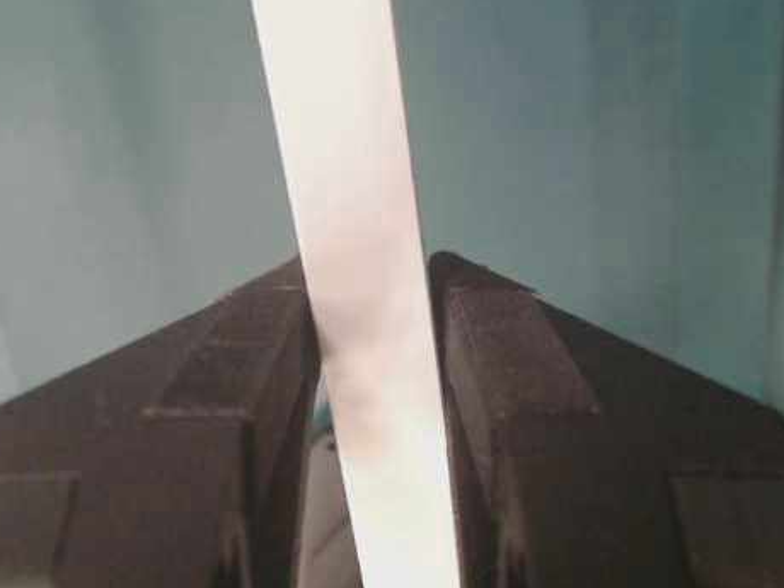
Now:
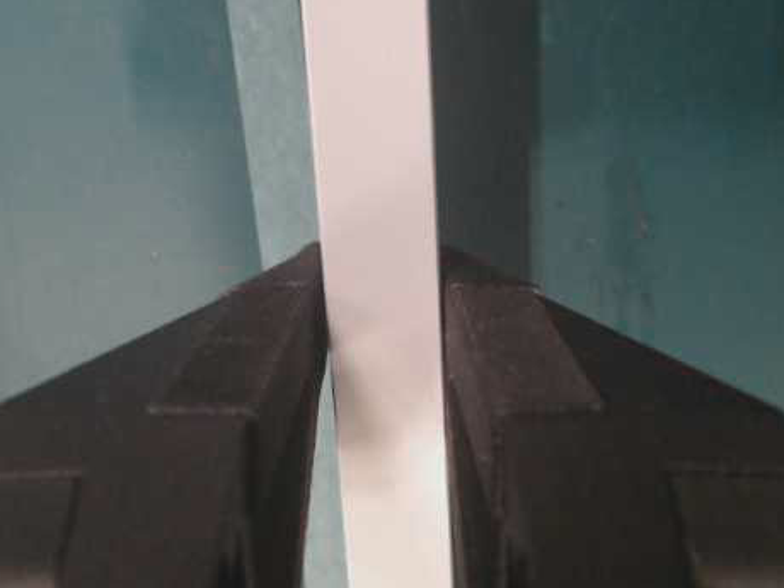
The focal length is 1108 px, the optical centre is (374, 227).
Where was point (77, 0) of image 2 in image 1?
out of view
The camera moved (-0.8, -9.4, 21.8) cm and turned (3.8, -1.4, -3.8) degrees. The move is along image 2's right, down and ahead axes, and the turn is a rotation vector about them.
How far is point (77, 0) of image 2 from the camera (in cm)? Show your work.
Match in image 1: out of view, so can't triangulate
Depth by eye: about 17.0 cm
